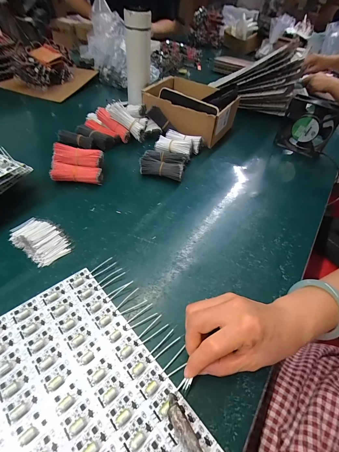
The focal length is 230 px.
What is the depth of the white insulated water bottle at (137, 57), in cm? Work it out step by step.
Edges: (137, 11), (137, 105)
Actual span ≈ 26.7 cm
Span in pixels = 105 − 11 = 94 px
Depth = focal length × actual span ÷ span in pixels = 230 × 26.7 ÷ 94 = 65.3 cm
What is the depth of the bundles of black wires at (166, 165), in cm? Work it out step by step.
Edges: (139, 159), (184, 168)
Actual span ≈ 9.9 cm
Span in pixels = √((184 − 139)² + (168 − 159)²) = 46 px
Depth = focal length × actual span ÷ span in pixels = 230 × 9.9 ÷ 46 = 49.5 cm
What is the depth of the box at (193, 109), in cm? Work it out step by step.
Edges: (144, 88), (231, 127)
Actual span ≈ 27.0 cm
Span in pixels = √((231 − 144)² + (127 − 88)²) = 95 px
Depth = focal length × actual span ÷ span in pixels = 230 × 27.0 ÷ 95 = 65.4 cm
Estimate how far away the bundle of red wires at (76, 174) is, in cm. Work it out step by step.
Edges: (50, 170), (102, 178)
Actual span ≈ 10.4 cm
Span in pixels = √((102 − 50)² + (178 − 170)²) = 53 px
Depth = focal length × actual span ÷ span in pixels = 230 × 10.4 ÷ 53 = 45.1 cm
